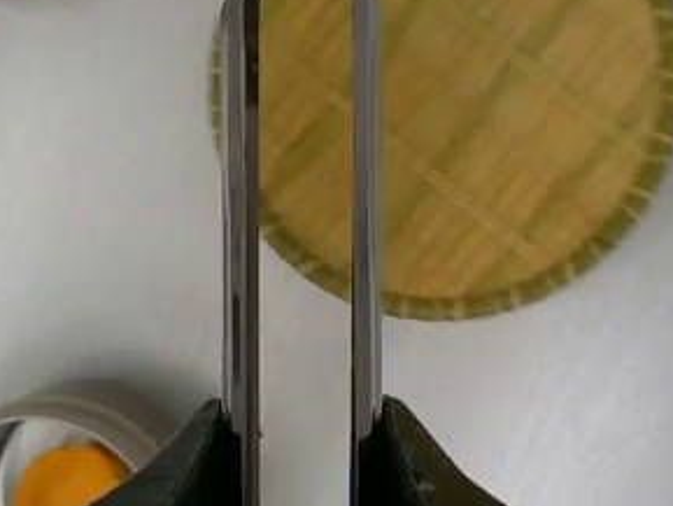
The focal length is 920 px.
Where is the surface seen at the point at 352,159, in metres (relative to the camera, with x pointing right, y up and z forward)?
(0.006, 0.036, 0.363)

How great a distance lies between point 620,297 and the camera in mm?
359

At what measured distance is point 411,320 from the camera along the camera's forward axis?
0.37 metres

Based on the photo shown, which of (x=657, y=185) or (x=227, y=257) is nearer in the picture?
(x=657, y=185)

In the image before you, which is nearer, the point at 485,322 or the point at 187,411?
the point at 485,322

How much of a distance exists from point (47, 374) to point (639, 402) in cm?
25.5

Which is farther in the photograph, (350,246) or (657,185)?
(350,246)

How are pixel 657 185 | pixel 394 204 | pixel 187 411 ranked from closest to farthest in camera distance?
pixel 657 185
pixel 394 204
pixel 187 411

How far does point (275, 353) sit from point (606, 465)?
0.14 meters

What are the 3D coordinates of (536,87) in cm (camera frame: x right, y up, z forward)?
(7.5, 6.2, 34.8)

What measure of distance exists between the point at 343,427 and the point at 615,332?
4.65 inches

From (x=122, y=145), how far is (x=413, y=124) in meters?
0.12

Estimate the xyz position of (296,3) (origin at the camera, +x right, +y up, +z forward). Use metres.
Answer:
(-0.015, 0.096, 0.357)

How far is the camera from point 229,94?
373 mm

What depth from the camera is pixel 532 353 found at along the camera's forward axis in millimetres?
367

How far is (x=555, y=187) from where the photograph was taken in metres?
0.35

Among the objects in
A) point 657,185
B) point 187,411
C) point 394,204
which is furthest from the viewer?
point 187,411

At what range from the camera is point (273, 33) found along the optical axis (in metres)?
0.36

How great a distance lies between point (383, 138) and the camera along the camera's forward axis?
361 mm

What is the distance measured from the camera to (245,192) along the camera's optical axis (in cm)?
37.3

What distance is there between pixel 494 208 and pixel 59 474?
8.26 inches

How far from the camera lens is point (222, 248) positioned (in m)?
0.39

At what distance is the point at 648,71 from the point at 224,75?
0.16 metres
